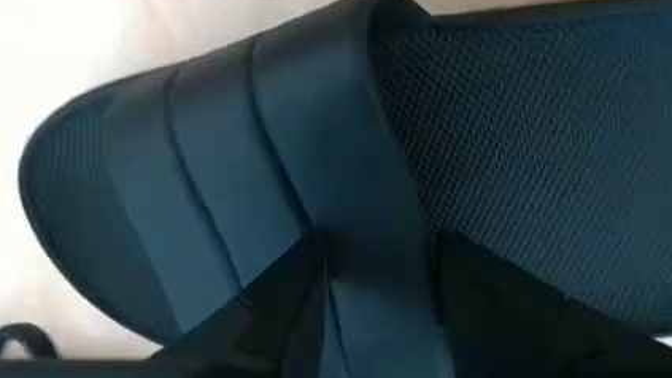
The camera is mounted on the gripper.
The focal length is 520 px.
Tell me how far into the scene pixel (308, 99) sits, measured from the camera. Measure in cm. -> It's about 10.8 centimeters away.
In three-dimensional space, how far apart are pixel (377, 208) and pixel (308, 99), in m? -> Best guess: 0.028 meters.
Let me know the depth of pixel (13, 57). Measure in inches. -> Looks like 7.1 inches.
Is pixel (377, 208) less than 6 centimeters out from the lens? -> no
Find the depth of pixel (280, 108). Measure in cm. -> It's 11.0 centimeters away.
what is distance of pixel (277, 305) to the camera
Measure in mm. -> Around 71 millimeters.
